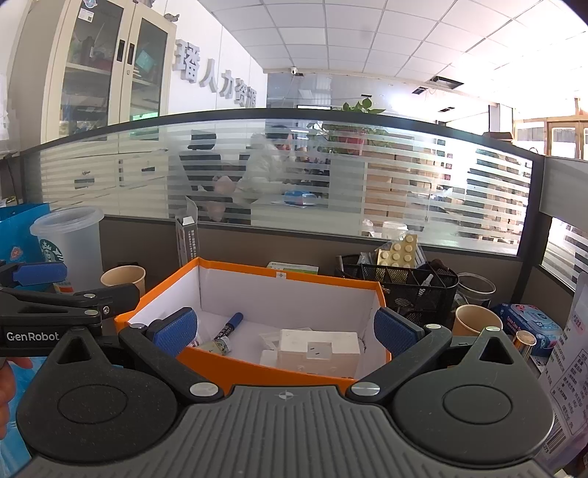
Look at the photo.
Need to know if point [465, 88] is further from the camera than point [167, 106]. Yes or no? -> Yes
Point [251, 70] to point [337, 93], how far? -> Somewhere around 1.65m.
At what distance from the camera does point [67, 310] appear? -> It's 0.10m away.
How much distance lies between point [67, 310] and point [465, 88], point to point? -> Around 5.44m, point to point.
Guess how far point [337, 93] is from the lens. -> The depth is 4.42m.
Find the real distance, not the image one, between point [167, 106] and point [153, 113]. -> About 0.13m, straight-line.
